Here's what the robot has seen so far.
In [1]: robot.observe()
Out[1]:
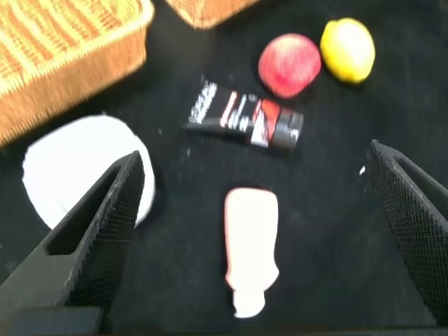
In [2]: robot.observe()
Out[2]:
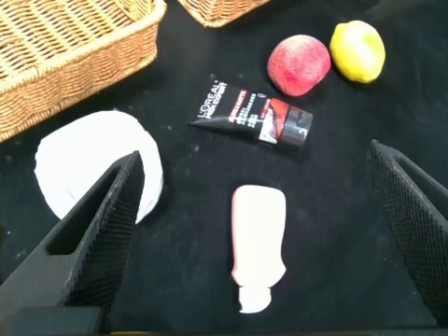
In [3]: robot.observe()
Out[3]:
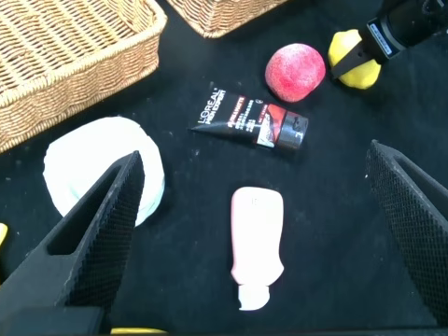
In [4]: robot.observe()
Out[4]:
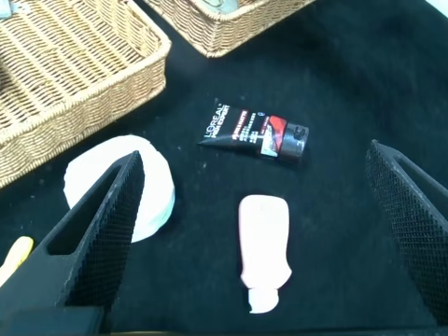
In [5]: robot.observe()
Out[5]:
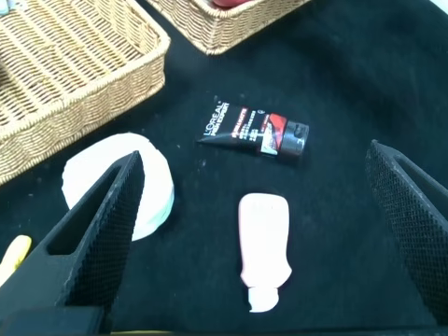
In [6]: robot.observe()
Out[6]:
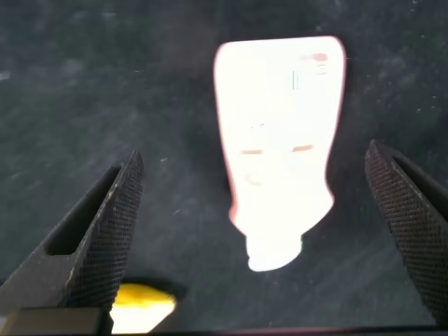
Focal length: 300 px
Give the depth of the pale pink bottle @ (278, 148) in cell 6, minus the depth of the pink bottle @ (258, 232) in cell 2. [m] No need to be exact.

-0.15 metres.

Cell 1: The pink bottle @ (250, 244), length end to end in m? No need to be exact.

0.11 metres.

